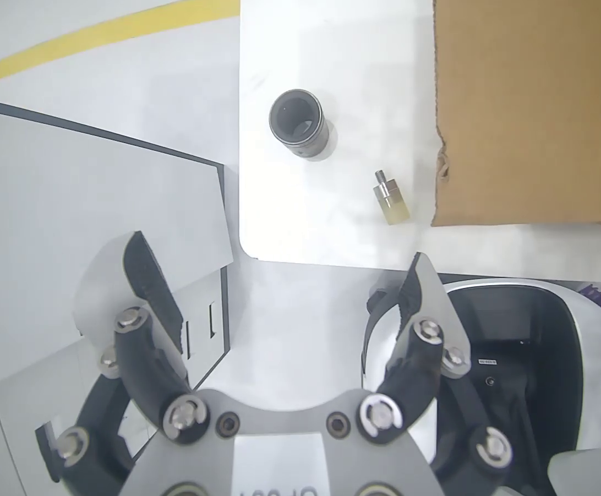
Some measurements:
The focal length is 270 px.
Along the camera's viewing axis, the point at <11, 178> is 310 mm out.
Going straight from the point at <406, 140> to the point at <265, 299> covers 839 mm.
The image puts the point at <55, 199> at a depth of 371 mm.
The estimated depth of the point at <406, 140> from the camera is 291 mm.
The z-distance from the camera to the point at <265, 299> is 1023 mm.
Out of the point at <225, 456> and the point at <115, 277>, the one further from the camera is the point at <115, 277>.
